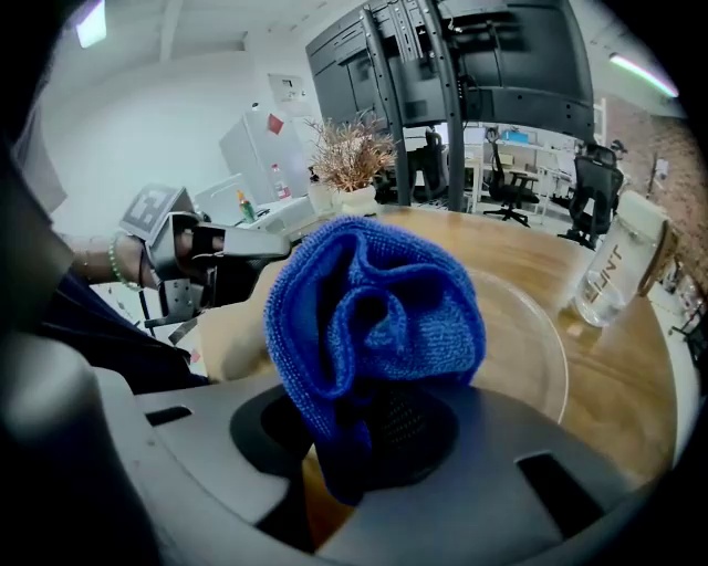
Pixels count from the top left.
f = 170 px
<question>distance from camera to the point at x=453, y=312 (inches)?</question>
<answer>2.6 inches</answer>
<question>how far away is the point at x=315, y=239 from the point at x=326, y=138
Give it in inches.</question>
<answer>16.9 inches</answer>
<question>Depth of the cloth near x=376, y=314 from the viewer (inches)?</question>
<answer>2.9 inches</answer>
